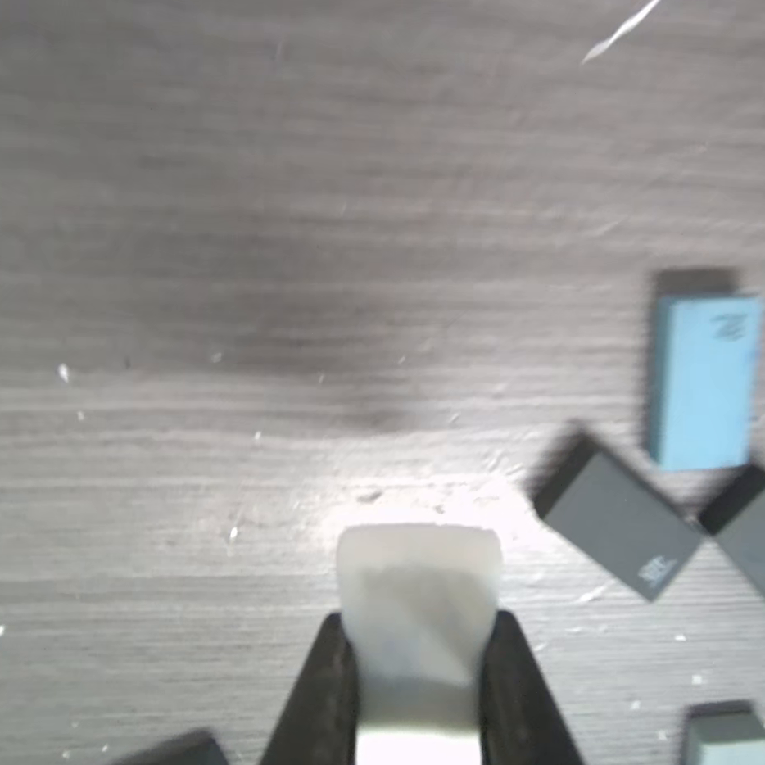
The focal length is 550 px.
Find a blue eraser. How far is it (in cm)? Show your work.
Position in the image: (708, 327)
Endpoints: (701, 468), (709, 295)
Size in the image = sqrt((709 - 701)^2 + (468 - 295)^2) = 173 px
Physical size: about 4.4 cm
Distance = focal length * physical size / size in the image = 550 * 4.4 / 173 = 14.0 cm
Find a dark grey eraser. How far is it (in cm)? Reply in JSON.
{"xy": [763, 528], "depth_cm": 15.5}
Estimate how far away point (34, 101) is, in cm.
12.1
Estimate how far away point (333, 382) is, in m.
0.142
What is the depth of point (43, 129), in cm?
12.2
